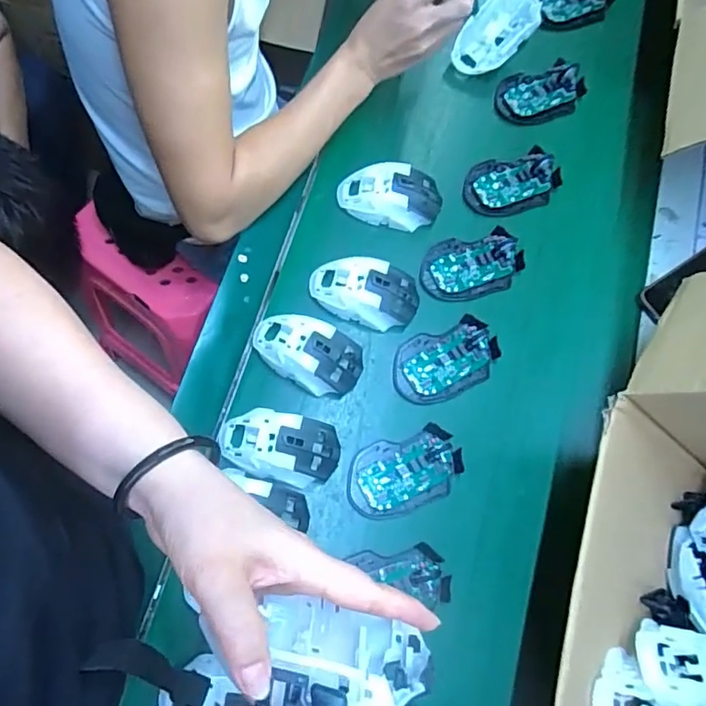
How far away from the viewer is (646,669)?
1.366ft

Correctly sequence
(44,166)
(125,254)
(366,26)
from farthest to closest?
1. (125,254)
2. (44,166)
3. (366,26)

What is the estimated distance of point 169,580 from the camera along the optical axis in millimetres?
483

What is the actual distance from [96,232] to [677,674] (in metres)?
0.920

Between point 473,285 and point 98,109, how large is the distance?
1.516 ft

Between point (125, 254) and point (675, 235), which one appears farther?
point (125, 254)

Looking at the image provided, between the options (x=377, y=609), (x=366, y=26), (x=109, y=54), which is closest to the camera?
(x=377, y=609)

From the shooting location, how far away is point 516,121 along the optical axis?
722 millimetres

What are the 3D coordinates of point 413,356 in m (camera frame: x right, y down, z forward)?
(0.062, 0.004, 0.590)

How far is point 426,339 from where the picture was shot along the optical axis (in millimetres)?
595

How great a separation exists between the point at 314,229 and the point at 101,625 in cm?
45.7

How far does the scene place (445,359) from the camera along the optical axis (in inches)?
23.19

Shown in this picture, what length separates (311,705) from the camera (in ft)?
0.731

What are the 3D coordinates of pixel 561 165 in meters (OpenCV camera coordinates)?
(0.246, -0.222, 0.701)

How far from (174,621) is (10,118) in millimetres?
906

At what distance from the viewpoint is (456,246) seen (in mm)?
642

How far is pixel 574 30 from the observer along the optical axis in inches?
30.94

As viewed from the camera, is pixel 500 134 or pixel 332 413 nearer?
pixel 332 413

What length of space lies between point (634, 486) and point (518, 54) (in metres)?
0.546

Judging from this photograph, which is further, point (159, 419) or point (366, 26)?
point (366, 26)

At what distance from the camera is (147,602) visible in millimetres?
466

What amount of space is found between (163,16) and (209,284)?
1.487 ft

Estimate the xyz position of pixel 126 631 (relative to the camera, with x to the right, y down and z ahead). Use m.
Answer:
(-0.151, 0.186, 0.338)
